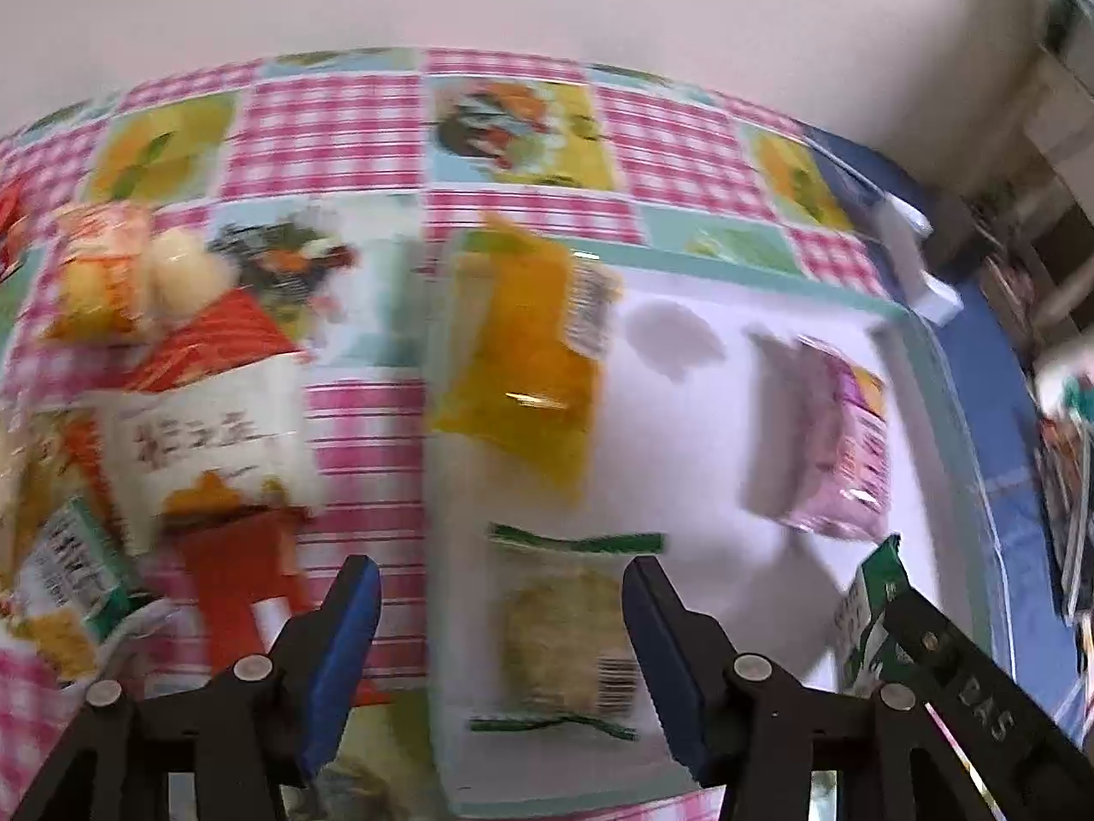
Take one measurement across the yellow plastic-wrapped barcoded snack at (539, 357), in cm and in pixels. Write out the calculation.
Physical size ≈ 4.6 cm
Edges: (476, 341), (600, 373)
Size in the image = √((600 − 476)² + (373 − 341)²) = 128 px
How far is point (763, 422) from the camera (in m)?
0.232
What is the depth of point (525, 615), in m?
0.164
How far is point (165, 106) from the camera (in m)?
0.268
